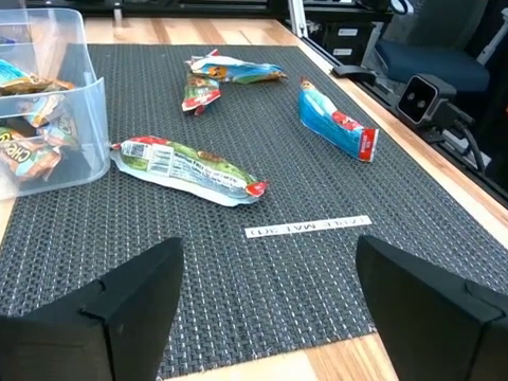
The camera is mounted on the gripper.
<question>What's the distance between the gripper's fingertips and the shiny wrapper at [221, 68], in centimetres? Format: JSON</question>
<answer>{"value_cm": 35.8}</answer>
